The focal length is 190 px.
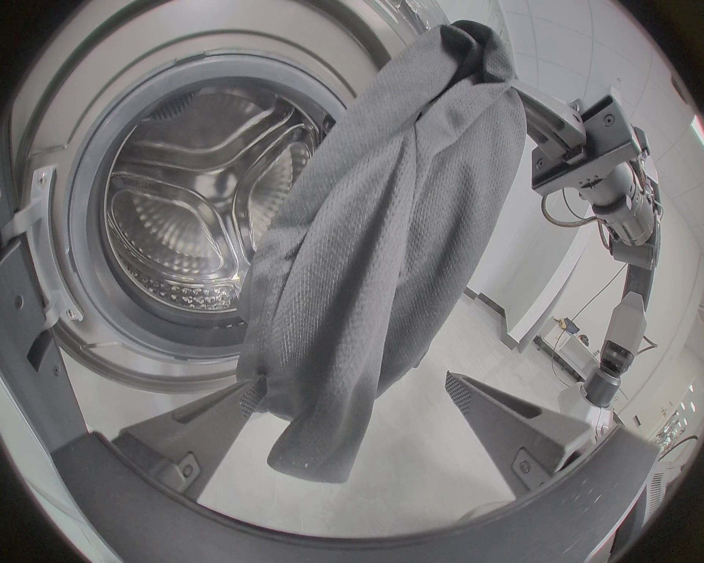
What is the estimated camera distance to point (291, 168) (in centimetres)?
42.2

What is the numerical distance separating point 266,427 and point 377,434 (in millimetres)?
322

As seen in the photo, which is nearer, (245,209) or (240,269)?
(245,209)

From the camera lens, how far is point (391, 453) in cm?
42.8

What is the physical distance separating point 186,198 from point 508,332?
2170 millimetres

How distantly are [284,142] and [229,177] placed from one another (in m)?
0.151

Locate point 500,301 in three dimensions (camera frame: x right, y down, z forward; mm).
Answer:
(1923, 277, 2069)

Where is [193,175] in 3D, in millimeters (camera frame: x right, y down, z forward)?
(-308, -205, 275)

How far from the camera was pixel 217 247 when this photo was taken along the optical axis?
403mm

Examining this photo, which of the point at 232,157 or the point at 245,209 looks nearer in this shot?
the point at 232,157

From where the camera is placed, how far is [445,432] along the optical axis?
0.533 m

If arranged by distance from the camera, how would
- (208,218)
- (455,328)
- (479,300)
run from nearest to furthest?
1. (208,218)
2. (455,328)
3. (479,300)

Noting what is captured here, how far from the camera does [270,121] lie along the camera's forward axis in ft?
1.028

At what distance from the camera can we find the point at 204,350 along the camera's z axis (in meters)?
0.194

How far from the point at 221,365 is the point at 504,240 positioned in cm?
260.1

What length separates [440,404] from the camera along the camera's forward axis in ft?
2.106

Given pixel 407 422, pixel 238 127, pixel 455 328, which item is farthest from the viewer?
pixel 455 328

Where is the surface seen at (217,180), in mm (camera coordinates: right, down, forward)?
(-272, -204, 309)

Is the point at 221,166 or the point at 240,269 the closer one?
the point at 221,166

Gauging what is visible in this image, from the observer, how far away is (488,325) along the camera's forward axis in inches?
64.15

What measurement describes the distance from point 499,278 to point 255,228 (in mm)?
2609

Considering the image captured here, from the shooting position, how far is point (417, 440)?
48.5cm

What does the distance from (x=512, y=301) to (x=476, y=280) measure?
509 mm
